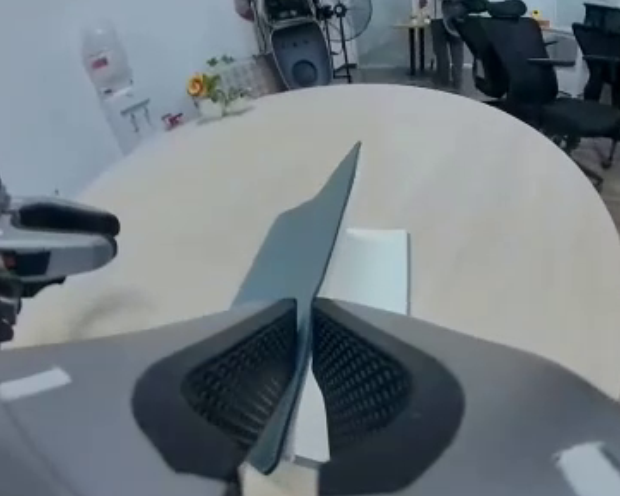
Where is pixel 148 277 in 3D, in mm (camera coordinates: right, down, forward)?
(-197, 44, 299)

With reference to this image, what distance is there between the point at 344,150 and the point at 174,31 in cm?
225.4

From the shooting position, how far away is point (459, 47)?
7.099ft

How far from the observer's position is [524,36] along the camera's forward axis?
3.056 ft

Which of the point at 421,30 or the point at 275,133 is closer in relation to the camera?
the point at 275,133

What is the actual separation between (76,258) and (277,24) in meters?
1.514

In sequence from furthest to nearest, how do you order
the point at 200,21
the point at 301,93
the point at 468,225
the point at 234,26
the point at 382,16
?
the point at 382,16, the point at 234,26, the point at 200,21, the point at 301,93, the point at 468,225

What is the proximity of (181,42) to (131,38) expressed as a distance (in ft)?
1.471

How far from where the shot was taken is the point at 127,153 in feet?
5.270

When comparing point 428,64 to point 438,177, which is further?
point 428,64

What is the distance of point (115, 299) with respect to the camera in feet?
0.927

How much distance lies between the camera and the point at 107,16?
3.458ft

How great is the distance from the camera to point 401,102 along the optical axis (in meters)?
0.522

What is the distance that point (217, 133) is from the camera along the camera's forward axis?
0.593 meters

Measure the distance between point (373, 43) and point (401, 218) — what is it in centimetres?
463.0

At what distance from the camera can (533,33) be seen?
0.920m

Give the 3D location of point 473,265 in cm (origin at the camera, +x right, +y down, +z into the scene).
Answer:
(15.4, 2.3, 22.9)

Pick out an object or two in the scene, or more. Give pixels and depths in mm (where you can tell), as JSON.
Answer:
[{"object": "white page", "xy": [373, 261], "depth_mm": 252}, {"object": "cover", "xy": [308, 220]}]
